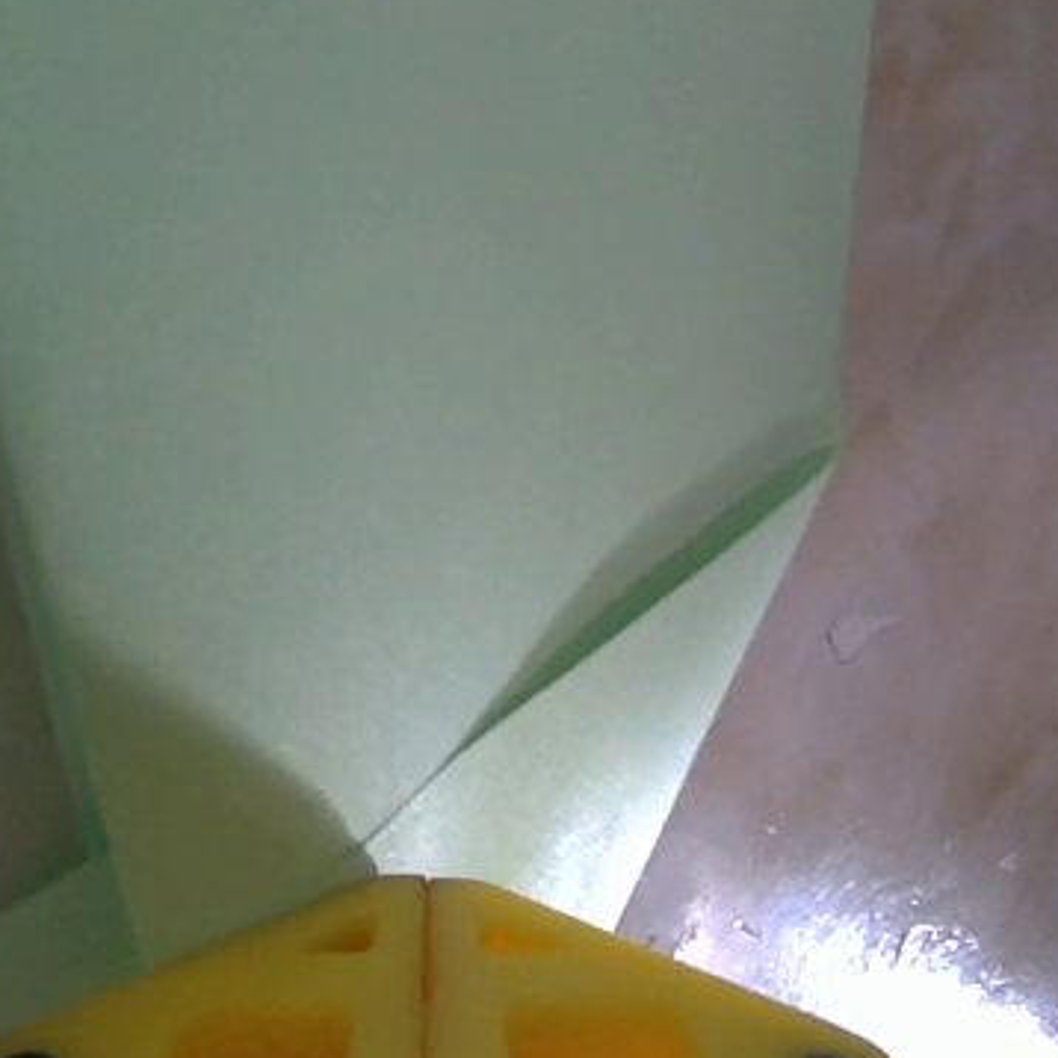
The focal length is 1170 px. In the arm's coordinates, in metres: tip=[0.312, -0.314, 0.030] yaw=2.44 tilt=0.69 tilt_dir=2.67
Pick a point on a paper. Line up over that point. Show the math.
Paper: pixel (394, 146)
Spot straight below the gripper: (348, 872)
Error right in the image ≈ 0.006 m
Error up in the image ≈ 0.061 m
Image right, in the arm's axes = (cos(yaw), sin(yaw)) = (cos(2.44), sin(2.44)) = (-0.764, 0.645)
Image up, in the arm's axes = (-sin(yaw), cos(yaw)) = (-0.645, -0.764)
Move = error right × image right + error up × image up = 0.006 × (-0.764, 0.645) + 0.061 × (-0.645, -0.764) = (-0.044, -0.043) m
Goal = tip + move = (0.312, -0.314) + (-0.044, -0.043) = (0.268, -0.357) m
Length of the move = √((-0.044)² + (-0.043)²) = 0.062 m
Lined up already (within 0.02 m)? 0.062 ≥ 0.02, so no
